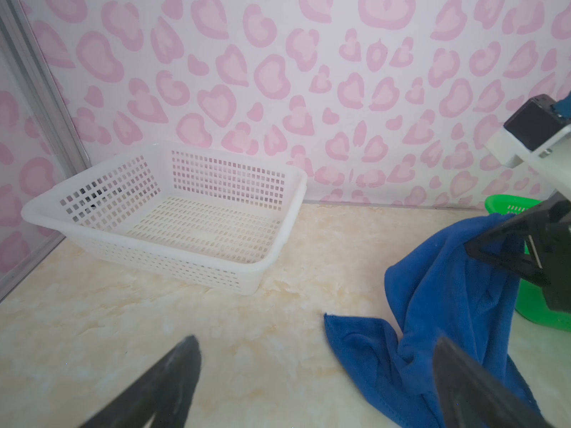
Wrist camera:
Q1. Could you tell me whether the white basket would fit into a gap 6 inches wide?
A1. Nope.

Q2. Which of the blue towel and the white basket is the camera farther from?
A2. The white basket.

